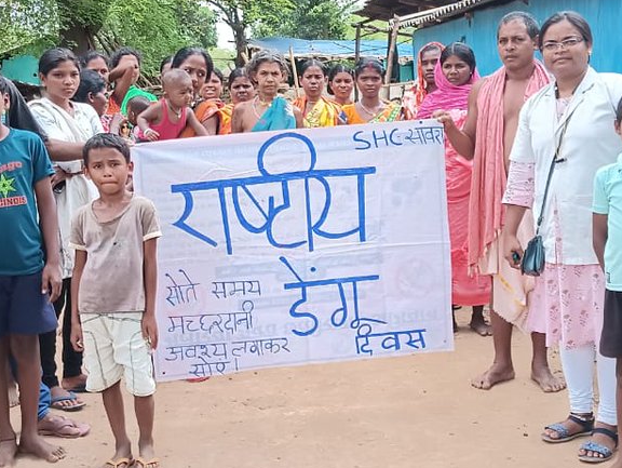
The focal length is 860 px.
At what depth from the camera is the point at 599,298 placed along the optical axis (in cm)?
359

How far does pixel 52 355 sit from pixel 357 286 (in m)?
1.63

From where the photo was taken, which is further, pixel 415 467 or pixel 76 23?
pixel 76 23

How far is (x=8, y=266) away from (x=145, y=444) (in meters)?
0.95

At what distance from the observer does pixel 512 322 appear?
4353mm

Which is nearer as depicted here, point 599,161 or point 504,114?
point 599,161

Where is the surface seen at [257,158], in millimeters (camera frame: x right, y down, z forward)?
(-254, -360, 4113)

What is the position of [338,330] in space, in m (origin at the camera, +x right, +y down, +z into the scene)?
(0.13, 0.47, 4.19)

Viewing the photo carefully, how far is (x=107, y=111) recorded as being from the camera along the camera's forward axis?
5614mm

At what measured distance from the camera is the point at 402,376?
15.6ft

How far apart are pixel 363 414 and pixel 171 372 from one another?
0.96m

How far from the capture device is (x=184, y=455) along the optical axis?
3.80m

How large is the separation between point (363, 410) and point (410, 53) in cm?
2019

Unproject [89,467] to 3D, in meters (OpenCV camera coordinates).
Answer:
(-0.95, 1.00, 3.71)

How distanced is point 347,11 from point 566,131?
98.6 ft

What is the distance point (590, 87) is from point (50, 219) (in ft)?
7.72

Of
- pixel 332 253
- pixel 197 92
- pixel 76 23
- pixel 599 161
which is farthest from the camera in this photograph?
pixel 76 23

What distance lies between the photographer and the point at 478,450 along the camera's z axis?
3.75 m

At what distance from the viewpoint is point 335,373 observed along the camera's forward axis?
15.9 feet

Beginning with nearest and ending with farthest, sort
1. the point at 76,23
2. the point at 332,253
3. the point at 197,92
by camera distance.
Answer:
the point at 332,253, the point at 197,92, the point at 76,23

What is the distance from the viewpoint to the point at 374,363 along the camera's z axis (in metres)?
4.99

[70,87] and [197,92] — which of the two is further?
[197,92]

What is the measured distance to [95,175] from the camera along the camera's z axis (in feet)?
11.5
